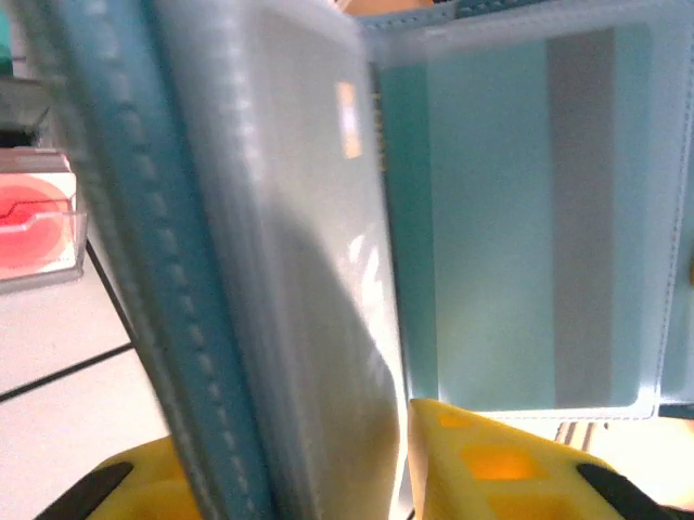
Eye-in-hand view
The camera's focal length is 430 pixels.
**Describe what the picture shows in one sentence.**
A yellow gripper is at an open blue-teal card holder with stitched edges and clear plastic sleeves, above a pale tiled surface with a clear case holding something pink-red at the left.

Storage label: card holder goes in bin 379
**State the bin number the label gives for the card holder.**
Bin 379

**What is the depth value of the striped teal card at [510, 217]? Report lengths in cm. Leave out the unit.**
9.9

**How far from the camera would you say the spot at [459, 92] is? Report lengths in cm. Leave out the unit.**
9.3

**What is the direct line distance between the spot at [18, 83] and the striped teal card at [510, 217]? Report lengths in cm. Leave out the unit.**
23.4

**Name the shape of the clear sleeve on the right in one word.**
Rectangle

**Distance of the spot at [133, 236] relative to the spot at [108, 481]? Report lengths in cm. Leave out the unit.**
3.9

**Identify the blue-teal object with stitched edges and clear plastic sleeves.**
A card holder or wallet

